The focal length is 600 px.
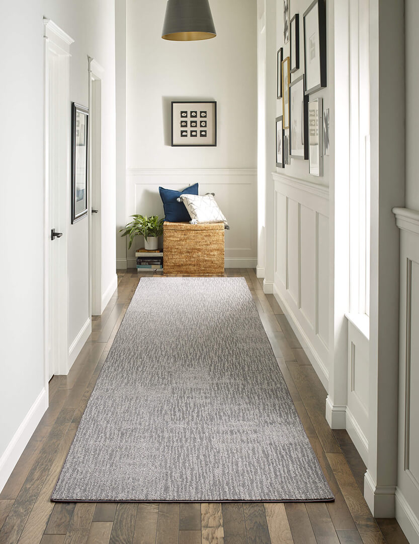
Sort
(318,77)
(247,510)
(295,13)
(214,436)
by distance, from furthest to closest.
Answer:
(295,13), (318,77), (214,436), (247,510)

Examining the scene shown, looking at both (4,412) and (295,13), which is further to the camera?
(295,13)

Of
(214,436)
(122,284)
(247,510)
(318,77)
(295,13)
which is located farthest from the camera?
(122,284)

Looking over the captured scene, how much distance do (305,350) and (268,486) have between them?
1835 mm

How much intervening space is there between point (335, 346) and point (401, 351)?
854 mm

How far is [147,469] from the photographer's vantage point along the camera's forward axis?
2.58 m

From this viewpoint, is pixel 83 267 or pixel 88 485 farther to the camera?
pixel 83 267

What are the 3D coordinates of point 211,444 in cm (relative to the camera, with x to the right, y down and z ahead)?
(1, 81, 283)

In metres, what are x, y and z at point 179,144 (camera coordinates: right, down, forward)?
(-0.38, -1.60, 7.56)

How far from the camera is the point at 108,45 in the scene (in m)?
5.60

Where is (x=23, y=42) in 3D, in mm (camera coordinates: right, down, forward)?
(-856, -1057, 2775)

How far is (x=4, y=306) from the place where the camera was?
2527 mm

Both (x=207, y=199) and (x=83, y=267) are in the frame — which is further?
(x=207, y=199)

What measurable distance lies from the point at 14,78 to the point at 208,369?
212 centimetres

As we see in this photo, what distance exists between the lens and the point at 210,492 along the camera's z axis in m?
2.41

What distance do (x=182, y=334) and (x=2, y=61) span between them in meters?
2.68

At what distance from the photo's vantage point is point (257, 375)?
3.78m

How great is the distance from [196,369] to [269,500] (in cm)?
158

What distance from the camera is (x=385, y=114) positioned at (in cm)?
210

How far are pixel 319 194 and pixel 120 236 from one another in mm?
4367

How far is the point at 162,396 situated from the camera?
11.3 ft

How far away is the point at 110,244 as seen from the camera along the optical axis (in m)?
6.06

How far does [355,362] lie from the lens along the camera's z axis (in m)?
2.90
